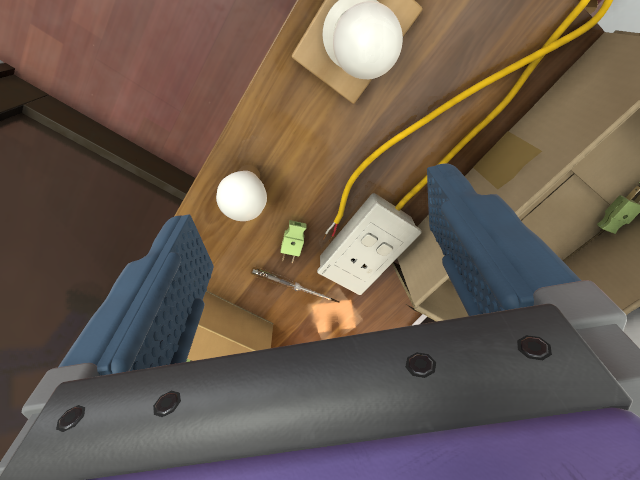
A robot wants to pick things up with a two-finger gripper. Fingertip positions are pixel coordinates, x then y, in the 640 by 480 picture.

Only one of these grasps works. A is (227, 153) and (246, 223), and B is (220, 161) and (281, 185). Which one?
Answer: A

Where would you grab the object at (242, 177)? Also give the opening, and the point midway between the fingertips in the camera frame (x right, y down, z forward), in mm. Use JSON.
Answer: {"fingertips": [[209, 178], [276, 201]], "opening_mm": 70, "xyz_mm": [-77, -51, 376]}

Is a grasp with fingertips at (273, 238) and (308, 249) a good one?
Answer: Yes

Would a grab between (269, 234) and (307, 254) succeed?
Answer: Yes

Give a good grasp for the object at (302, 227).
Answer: [[275, 232], [312, 238]]

